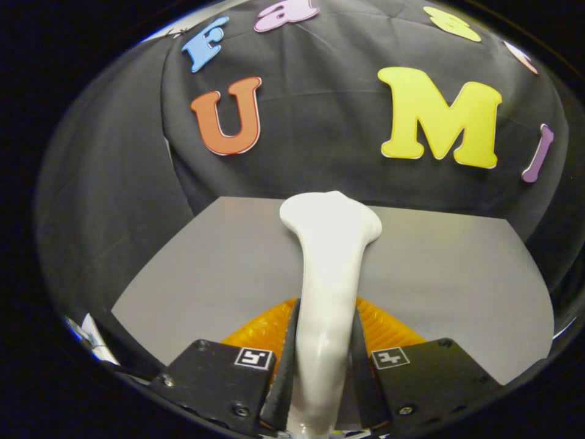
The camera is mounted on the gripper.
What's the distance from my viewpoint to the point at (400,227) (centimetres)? 23cm
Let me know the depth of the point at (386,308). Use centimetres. 14cm
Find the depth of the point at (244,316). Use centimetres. 15cm
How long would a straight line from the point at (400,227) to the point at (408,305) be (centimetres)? 13cm
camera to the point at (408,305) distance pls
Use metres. 0.13m
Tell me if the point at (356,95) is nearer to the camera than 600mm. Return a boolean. true
